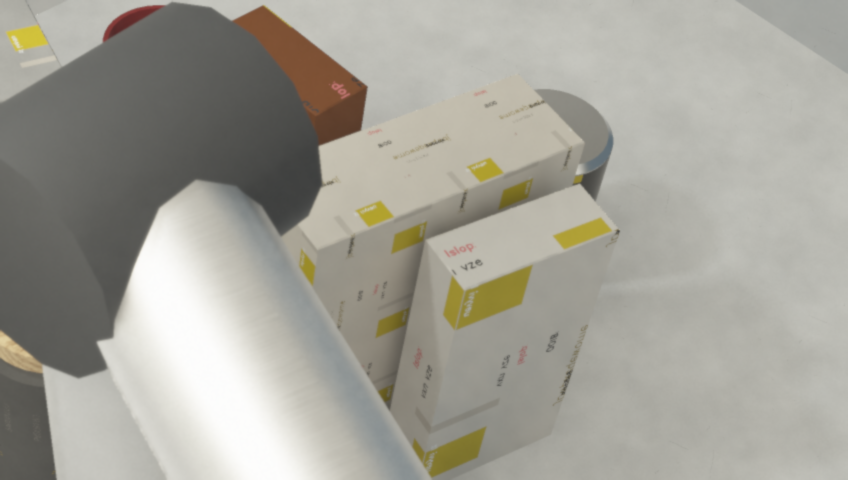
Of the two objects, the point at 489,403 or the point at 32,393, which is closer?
the point at 32,393

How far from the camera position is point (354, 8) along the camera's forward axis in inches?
46.04

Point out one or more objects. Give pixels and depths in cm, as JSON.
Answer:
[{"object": "box", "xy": [499, 329], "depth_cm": 80.7}]

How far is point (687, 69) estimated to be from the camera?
1.175 meters

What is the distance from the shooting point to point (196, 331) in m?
0.469

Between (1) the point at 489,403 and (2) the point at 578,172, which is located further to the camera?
(2) the point at 578,172

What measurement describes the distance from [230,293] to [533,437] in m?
0.473

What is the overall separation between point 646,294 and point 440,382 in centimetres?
24.6

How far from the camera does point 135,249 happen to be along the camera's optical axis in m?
0.480

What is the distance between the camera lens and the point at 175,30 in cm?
51.9

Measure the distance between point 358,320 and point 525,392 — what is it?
0.391 ft

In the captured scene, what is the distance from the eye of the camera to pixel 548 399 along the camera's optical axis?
896mm

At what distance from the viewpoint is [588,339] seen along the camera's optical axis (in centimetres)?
98.6

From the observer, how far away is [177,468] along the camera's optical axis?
46.9 centimetres

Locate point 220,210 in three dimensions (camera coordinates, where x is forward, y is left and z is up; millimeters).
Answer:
(492, 63, 9)

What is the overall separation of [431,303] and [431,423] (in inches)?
3.12

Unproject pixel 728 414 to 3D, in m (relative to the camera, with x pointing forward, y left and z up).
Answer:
(0.961, -0.184, -0.105)

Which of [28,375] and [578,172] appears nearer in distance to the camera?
[28,375]
